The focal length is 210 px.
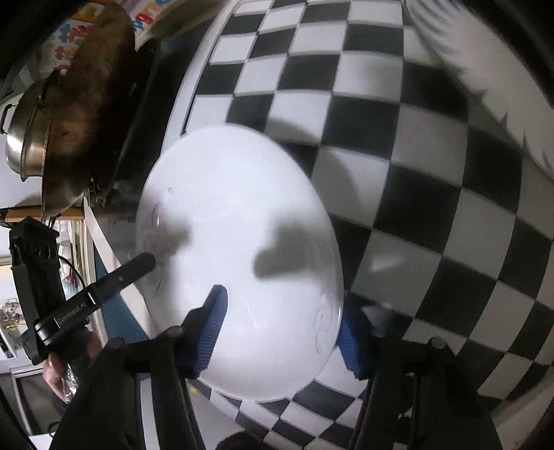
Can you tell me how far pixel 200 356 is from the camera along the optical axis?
0.227 feet

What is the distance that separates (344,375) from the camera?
0.413 feet

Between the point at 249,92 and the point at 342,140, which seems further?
the point at 249,92

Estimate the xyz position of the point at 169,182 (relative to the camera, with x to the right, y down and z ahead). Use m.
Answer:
(-0.095, -0.048, 0.168)

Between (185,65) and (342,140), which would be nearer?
(342,140)

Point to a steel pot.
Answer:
(28, 138)

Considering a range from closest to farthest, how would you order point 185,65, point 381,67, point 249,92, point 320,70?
point 381,67
point 320,70
point 249,92
point 185,65

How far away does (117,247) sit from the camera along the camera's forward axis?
33.9 centimetres

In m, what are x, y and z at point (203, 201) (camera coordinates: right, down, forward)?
(-0.057, -0.028, 0.161)

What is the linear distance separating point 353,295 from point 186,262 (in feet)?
0.486

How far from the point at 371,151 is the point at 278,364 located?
152mm

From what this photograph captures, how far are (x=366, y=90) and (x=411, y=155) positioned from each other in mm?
52

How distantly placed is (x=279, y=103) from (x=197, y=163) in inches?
2.98

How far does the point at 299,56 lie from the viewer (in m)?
0.122

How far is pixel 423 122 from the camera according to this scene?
8.9cm

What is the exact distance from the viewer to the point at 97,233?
1.504 ft

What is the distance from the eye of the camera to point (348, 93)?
11.0cm

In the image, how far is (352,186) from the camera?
0.117 metres
